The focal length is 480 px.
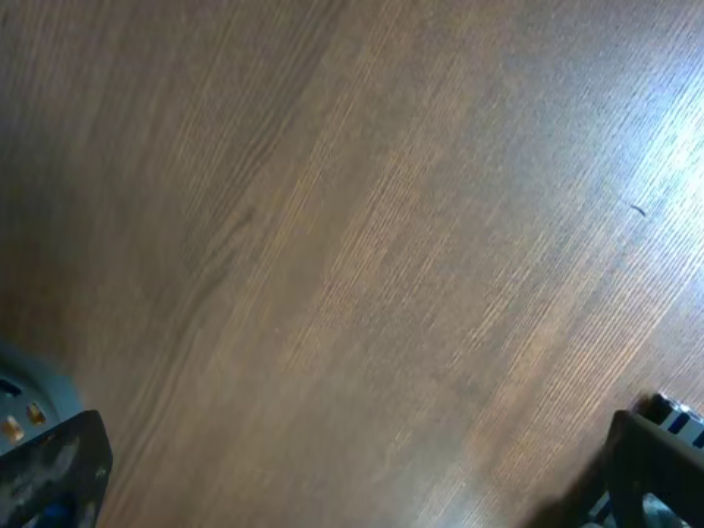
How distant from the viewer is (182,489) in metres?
0.417

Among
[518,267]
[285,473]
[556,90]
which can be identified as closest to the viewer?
[556,90]

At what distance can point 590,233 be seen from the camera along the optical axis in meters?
0.314

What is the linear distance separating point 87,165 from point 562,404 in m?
0.394

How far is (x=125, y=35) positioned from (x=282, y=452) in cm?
33.4

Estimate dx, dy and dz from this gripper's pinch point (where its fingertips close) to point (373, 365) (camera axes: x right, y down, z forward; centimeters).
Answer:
(1.5, 4.3, 26.6)

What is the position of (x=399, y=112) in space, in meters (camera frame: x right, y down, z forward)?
(0.032, -0.100, 0.314)

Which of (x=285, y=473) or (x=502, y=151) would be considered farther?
(x=285, y=473)

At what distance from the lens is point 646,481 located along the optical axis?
3.05 inches

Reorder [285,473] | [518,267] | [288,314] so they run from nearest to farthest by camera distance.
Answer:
[518,267], [288,314], [285,473]

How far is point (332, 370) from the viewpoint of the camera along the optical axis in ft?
1.205

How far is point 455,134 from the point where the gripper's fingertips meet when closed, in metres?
0.257

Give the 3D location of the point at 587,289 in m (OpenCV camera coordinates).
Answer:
(0.163, 0.018, 0.323)

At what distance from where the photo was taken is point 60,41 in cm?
33.6

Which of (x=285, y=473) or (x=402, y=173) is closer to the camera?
(x=402, y=173)

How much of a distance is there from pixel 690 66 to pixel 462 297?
0.200 meters

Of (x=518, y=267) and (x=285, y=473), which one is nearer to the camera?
(x=518, y=267)

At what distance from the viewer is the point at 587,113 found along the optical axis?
297mm

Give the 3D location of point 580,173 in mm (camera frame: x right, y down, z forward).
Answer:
(149, -59, 306)

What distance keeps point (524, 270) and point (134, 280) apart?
0.293m

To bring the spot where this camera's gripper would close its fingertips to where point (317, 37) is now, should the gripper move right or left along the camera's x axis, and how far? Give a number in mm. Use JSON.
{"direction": "left", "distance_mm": 24}

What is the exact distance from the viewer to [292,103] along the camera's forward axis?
323 mm

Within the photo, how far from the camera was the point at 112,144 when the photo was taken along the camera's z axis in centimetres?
34.9

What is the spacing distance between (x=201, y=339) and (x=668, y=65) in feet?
1.222

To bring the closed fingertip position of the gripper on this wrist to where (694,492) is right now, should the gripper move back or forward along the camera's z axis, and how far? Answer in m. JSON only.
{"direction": "back", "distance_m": 0.028}

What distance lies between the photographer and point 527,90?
0.299m

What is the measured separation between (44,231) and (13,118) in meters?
0.086
